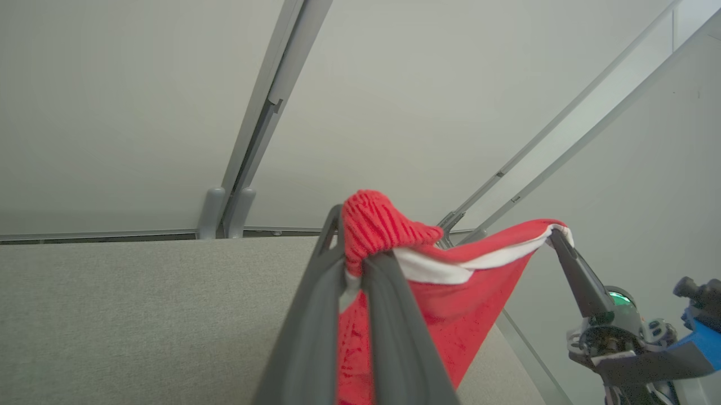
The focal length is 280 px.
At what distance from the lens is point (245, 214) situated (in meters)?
0.753

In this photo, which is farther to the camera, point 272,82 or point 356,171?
point 356,171

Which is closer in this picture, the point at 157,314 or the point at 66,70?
the point at 157,314

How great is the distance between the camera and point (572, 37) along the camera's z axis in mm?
744

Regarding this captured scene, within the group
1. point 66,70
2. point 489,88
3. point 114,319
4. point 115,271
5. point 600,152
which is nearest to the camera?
point 114,319

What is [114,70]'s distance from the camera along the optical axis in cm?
40.0

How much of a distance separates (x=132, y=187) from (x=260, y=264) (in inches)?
13.89

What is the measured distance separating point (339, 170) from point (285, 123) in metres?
0.230

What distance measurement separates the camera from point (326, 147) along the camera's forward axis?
27.69 inches

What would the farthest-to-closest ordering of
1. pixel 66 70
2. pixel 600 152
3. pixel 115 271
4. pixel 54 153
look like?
pixel 600 152 → pixel 54 153 → pixel 66 70 → pixel 115 271

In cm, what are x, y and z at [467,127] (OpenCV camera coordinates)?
(34.9, -21.7, 88.1)

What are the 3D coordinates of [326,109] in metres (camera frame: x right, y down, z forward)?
(-0.073, -0.193, 0.621)

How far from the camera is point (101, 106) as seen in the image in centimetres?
42.6

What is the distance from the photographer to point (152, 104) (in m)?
0.459

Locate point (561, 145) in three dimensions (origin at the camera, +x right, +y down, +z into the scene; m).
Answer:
(0.755, -0.184, 1.005)

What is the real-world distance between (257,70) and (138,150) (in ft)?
0.886

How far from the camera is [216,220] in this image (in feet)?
2.358

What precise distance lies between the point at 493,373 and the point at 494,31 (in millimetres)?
746

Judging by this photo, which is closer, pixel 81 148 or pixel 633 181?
pixel 81 148

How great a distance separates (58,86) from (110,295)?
33.1 centimetres

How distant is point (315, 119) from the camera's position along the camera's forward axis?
0.629 metres

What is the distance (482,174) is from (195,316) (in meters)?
1.116

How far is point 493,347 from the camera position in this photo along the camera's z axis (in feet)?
1.810
